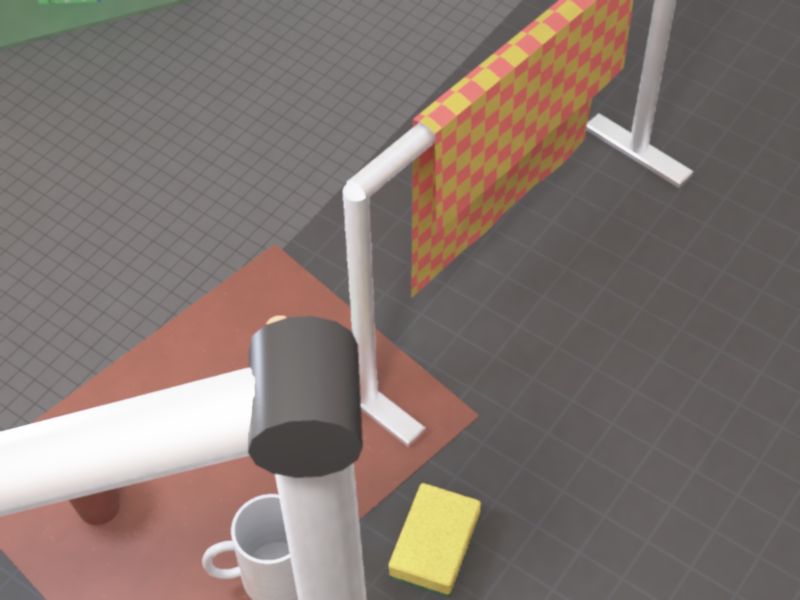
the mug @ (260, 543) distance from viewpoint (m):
1.6
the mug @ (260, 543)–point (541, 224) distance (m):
0.6
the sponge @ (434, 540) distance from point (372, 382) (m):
0.2
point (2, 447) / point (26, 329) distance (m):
1.9
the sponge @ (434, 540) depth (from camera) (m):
1.6
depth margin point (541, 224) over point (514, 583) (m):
0.3
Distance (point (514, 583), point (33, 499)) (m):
0.7
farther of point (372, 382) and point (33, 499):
point (372, 382)
